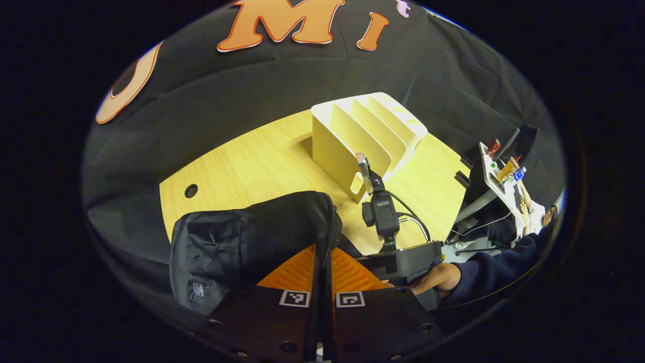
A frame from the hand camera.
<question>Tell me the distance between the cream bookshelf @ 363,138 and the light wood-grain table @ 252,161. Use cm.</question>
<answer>My estimate is 35.5 cm.</answer>
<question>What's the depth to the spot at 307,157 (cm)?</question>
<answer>52.3 cm, roughly.</answer>
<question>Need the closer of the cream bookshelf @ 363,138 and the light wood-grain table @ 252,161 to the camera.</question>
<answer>Should be the cream bookshelf.</answer>
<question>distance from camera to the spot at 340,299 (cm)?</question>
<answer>Close to 6.2 cm.</answer>
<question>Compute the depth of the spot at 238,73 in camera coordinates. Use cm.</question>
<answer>Its depth is about 31.9 cm.</answer>
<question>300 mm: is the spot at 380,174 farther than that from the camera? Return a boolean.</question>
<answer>true</answer>
